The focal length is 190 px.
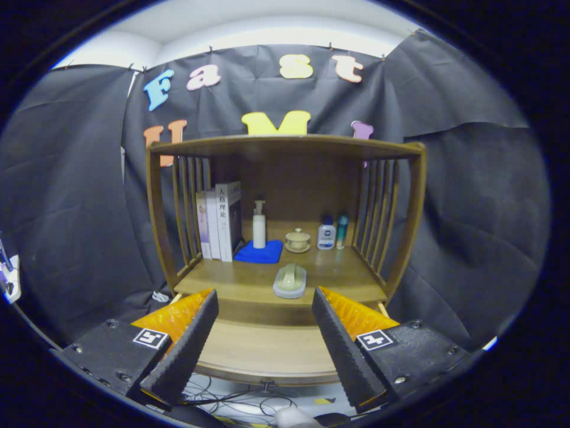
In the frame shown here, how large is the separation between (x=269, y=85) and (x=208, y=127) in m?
0.462

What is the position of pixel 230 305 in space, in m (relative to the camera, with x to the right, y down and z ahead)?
(-0.128, 0.254, 0.401)

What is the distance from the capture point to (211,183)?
0.628 metres

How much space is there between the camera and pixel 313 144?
0.351 metres

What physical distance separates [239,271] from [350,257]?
1.241 ft

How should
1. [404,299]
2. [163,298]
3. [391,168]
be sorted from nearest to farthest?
1. [391,168]
2. [404,299]
3. [163,298]

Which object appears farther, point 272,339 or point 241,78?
point 241,78

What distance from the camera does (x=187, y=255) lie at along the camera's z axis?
0.492 metres

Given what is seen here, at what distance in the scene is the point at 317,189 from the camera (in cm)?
65.9

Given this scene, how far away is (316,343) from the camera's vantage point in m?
0.367

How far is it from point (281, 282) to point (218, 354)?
0.273 metres

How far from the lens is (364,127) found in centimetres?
91.9

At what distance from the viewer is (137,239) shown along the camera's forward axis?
3.270 ft

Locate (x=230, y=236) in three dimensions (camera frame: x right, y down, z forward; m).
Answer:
(-0.160, 0.077, 0.546)

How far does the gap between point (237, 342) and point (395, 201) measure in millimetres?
556

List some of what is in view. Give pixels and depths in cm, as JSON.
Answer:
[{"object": "brown wooden cabinet", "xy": [288, 238], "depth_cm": 66.1}]

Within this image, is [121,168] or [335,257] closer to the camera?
[335,257]

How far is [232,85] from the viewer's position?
33.52 inches
